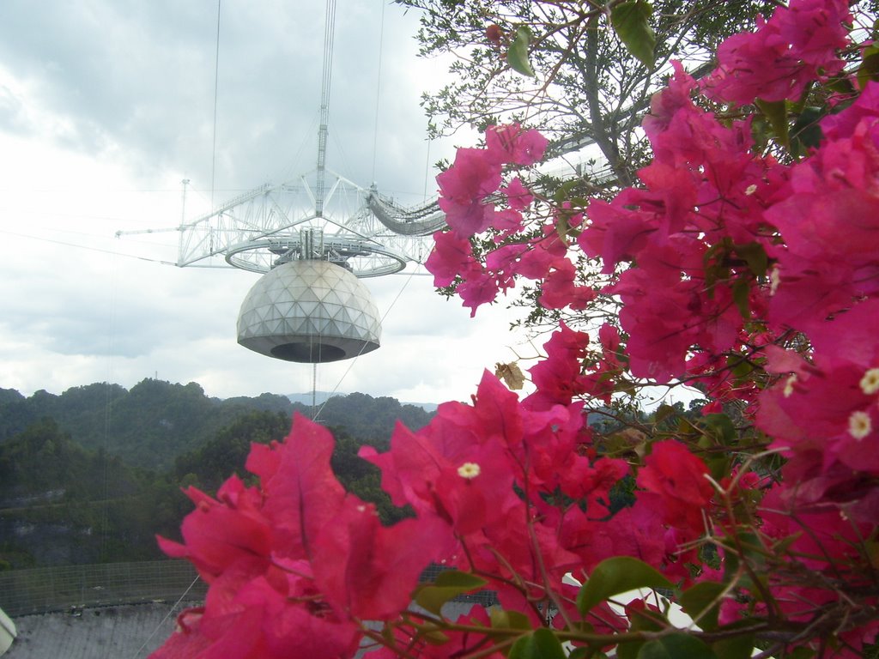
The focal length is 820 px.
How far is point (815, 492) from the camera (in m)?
0.336
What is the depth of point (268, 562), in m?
0.336
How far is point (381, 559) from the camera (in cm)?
32.6
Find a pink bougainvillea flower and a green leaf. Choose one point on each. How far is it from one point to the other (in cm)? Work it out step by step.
Pink bougainvillea flower: pixel (676, 485), depth ≈ 36.5 cm
Green leaf: pixel (618, 581), depth ≈ 34.5 cm
Offset in the image plane ≈ 4.7 cm
Depth offset = 36.5 − 34.5 = 2.0 cm
Distance = √(offset in the image plane² + depth offset²) = √(4.7² + 2.0²) = 5.1 cm
